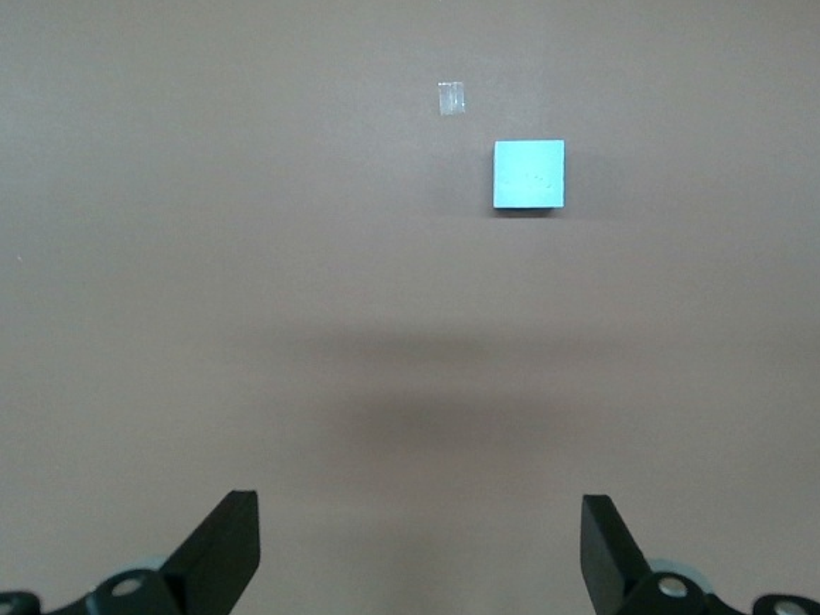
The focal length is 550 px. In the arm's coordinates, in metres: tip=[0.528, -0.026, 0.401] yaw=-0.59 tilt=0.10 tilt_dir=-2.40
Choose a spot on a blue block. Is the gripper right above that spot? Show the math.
Blue block: pixel (529, 167)
Going straight down, the gripper lands at: (455, 284)
Error right in the picture ≈ 0.071 m
Error up in the picture ≈ 0.115 m
Picture right, in the arm's axes = (cos(yaw), sin(yaw)) = (cos(-0.59), sin(-0.59)) = (0.831, -0.556)
Picture up, in the arm's axes = (-sin(yaw), cos(yaw)) = (0.556, 0.831)
Move = error right · picture right + error up · picture up = 0.071 · (0.831, -0.556) + 0.115 · (0.556, 0.831) = (0.123, 0.056) m
Target = tip + move = (0.528, -0.026) + (0.123, 0.056) = (0.651, 0.030) m
Distance to move = √(0.123² + 0.056²) = 0.135 m
Lined up (within 0.02 m)? 0.135 ≥ 0.02, so no
